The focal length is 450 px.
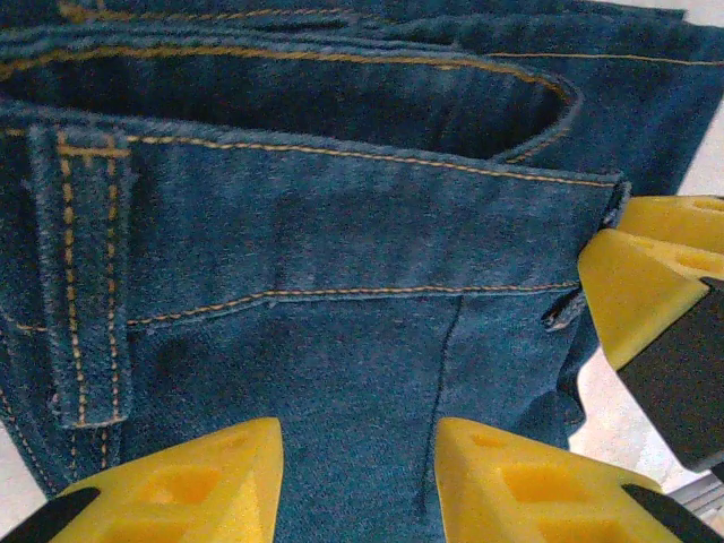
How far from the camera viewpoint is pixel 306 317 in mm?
128

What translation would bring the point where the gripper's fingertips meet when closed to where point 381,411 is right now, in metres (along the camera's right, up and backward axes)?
(0.008, -0.011, -0.056)

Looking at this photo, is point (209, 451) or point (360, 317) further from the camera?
point (360, 317)

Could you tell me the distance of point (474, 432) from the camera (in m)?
0.081

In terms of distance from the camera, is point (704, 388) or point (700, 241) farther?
point (700, 241)

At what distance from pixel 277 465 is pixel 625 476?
6.0 cm

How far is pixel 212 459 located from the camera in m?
0.071

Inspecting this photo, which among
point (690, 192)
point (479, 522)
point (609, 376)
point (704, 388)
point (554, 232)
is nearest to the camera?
point (479, 522)

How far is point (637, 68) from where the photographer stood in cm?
16.3

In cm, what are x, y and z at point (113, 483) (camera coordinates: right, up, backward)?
(-3.5, -3.1, -6.4)

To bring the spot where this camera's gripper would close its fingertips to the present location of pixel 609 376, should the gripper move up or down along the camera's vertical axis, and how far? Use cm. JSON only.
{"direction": "down", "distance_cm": 3.3}

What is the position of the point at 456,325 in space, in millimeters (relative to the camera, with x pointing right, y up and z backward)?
(33, -17, -145)

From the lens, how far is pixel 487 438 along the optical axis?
0.079 metres

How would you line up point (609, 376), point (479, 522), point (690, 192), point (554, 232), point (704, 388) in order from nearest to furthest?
1. point (479, 522)
2. point (704, 388)
3. point (554, 232)
4. point (690, 192)
5. point (609, 376)

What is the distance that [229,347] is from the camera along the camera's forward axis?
12.1 cm

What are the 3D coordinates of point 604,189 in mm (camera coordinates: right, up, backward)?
(76, 25, -134)

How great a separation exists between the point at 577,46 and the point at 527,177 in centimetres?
6.2

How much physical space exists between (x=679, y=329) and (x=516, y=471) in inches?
2.89

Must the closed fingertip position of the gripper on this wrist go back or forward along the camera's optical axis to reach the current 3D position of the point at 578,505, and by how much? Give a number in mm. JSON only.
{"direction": "back", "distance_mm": 34}

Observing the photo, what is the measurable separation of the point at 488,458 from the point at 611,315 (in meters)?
0.081

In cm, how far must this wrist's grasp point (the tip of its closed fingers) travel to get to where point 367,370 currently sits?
4.7

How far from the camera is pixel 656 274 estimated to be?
0.384ft

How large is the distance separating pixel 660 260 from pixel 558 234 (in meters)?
0.029

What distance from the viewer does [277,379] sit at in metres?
0.128

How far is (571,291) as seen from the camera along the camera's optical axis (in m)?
0.157

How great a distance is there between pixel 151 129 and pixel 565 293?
14.1cm
